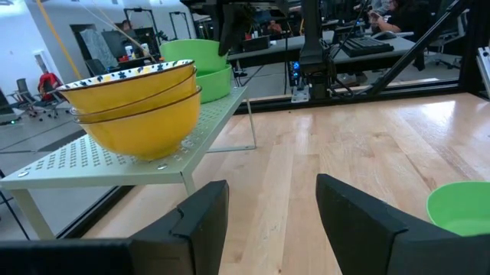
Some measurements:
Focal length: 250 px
Vertically, in the gripper's view, how far is the top green bowl seen at (197, 49) from the jaws' center line? (in cm) Roughly is fine. Use a full sentence.
In the tool frame, the up-or-down offset from the tool line to the top green bowl seen at (197, 49) is 6 cm up.
How far are the gripper fingertips from the patterned bowl seen at (97, 94)? (in cm) Roughly is fine. Use a full sentence.
The distance separating the patterned bowl seen at (97, 94) from the fingertips is 15 cm.
Sideways distance, fingertips to the top green bowl seen at (197, 49)? (in cm) Roughly is fine. Use a full sentence.
Seen from the wrist camera, the top green bowl seen at (197, 49) is offset from the fingertips by 9 cm left.
Given the gripper's current pointing direction, how far ahead of the fingertips is the top green bowl seen at (197, 49)? (in cm) Roughly is fine. Use a full sentence.
The along-axis distance from the fingertips to the top green bowl seen at (197, 49) works out to 32 cm.
